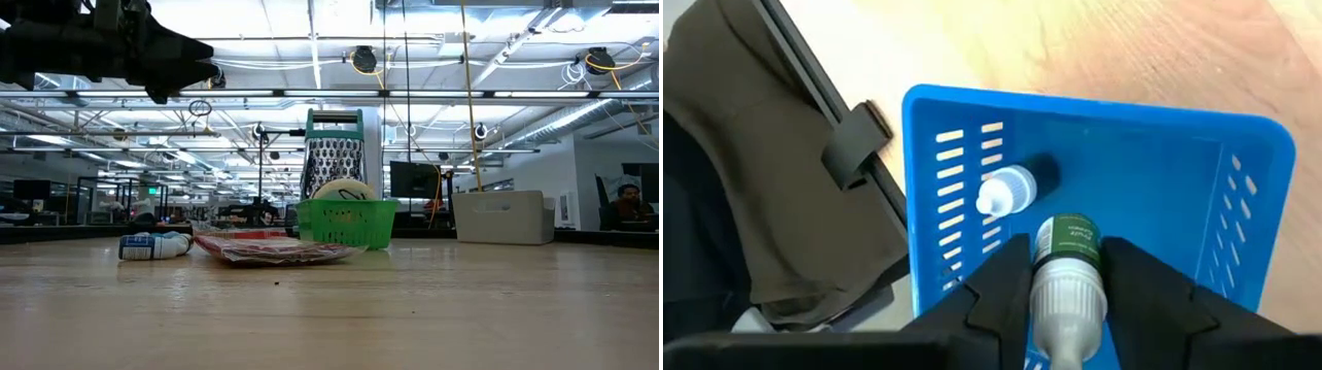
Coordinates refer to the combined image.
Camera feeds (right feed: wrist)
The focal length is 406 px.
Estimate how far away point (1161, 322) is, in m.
0.068
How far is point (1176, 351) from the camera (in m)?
0.063
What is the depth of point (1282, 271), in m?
0.149
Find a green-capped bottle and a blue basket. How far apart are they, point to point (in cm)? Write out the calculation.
Green-capped bottle: at (1062, 280), depth: about 8.6 cm
Blue basket: at (1186, 178), depth: about 15.6 cm
Gap across the image: about 5.9 cm
Depth gap = 15.6 - 8.6 = 7.0 cm
Distance = sqrt(gap across the image^2 + depth gap^2) = sqrt(5.9^2 + 7.0^2) = 9.2 cm
